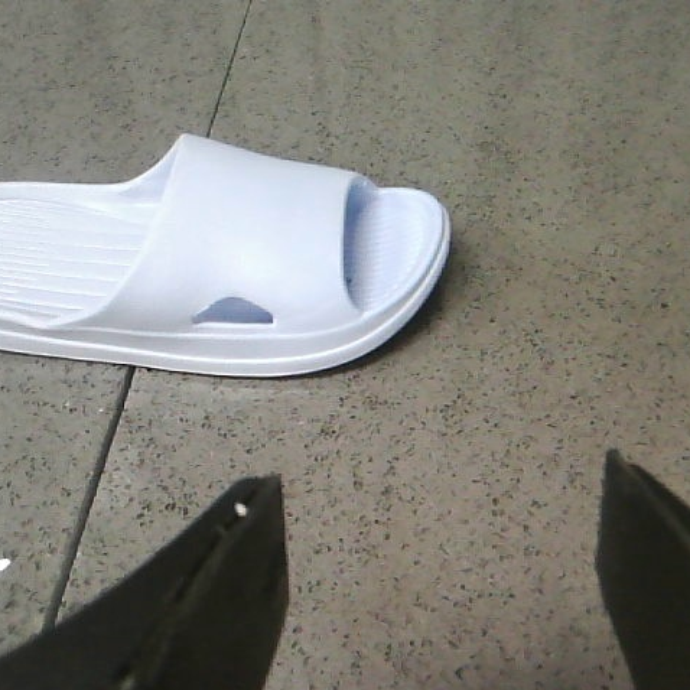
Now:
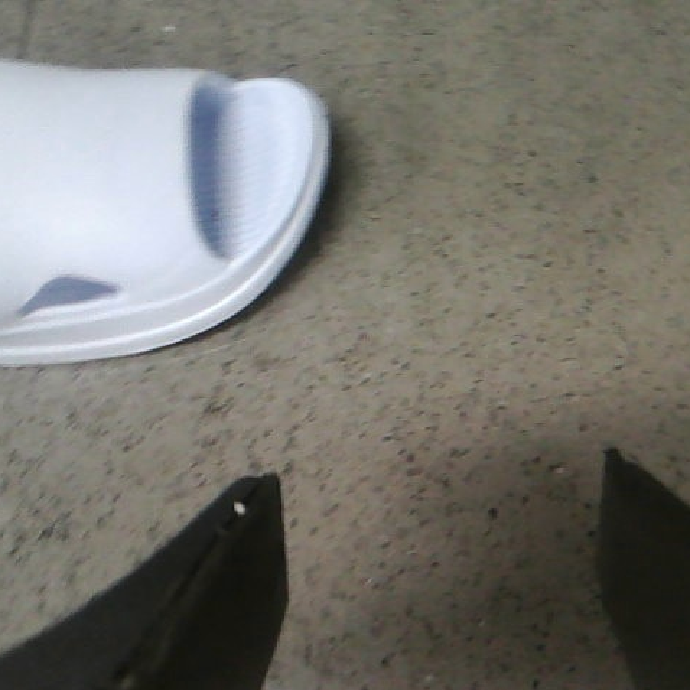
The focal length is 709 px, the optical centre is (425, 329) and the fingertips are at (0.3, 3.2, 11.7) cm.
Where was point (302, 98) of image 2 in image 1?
[430, 205]
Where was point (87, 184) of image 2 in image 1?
[265, 232]
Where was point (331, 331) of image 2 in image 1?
[433, 387]
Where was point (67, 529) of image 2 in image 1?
[188, 506]
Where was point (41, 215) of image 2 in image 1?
[228, 247]
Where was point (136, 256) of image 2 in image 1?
[291, 291]
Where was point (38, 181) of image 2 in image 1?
[230, 222]
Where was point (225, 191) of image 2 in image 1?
[362, 264]
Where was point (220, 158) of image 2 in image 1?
[360, 240]
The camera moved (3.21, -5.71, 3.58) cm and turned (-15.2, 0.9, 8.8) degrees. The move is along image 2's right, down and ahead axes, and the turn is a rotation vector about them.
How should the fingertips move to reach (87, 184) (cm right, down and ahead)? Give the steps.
Match in image 1: (265, 232)
Lens distortion: small
With the camera's turn undone = (265, 232) rotated by (15.2, -0.9, -8.8) degrees = (212, 58)
Parallax in y = 58 − 184 = -126 px
Pixels from centre = 58 − 329 = -271 px
Depth = (focal length × move down − pixels from centre × move ahead) / parallax = (709 × (-5.71) − (-271) × 3.58) / (-126) = (-4048.39 − (-970.18)) / (-126) = -3078.21 / (-126) = 24.4 cm
Right of the camera = (x − centre x) × depth / focal length = (87 − 425) × 24.4 / 709 = -11.6 cm
Down from the camera = (y − centre y) × depth / focal length = (184 − 329) × 24.4 / 709 = -5.0 cm
From the fingertips = (right, down, depth) − fingertips = (-11.6, -5.0, 24.4) − (0.3, 3.2, 11.7) = (-11.9, -8.2, 12.7) cm
If I closed now, would that point be between the fingertips? no
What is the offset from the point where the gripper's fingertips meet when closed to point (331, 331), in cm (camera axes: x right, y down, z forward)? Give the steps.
Match in image 1: (433, 387)
Lens distortion: small
With the camera's turn undone = (433, 387) rotated by (15.2, -0.9, -8.8) degrees = (416, 197)
Parallax in y = 197 − 331 = -134 px
Pixels from centre = 197 − 329 = -132 px
Depth = (focal length × move down − pixels from centre × move ahead) / parallax = (709 × (-5.71) − (-132) × 3.58) / (-134) = (-4048.39 − (-472.56)) / (-134) = -3575.83 / (-134) = 26.7 cm
Right of the camera = (x − centre x) × depth / focal length = (331 − 425) × 26.7 / 709 = -3.5 cm
Down from the camera = (y − centre y) × depth / focal length = (331 − 329) × 26.7 / 709 = 0.1 cm
From the fingertips = (right, down, depth) − fingertips = (-3.5, 0.1, 26.7) − (0.3, 3.2, 11.7) = (-3.8, -3.1, 15.0) cm
If I closed now, would that point be between the fingertips? no
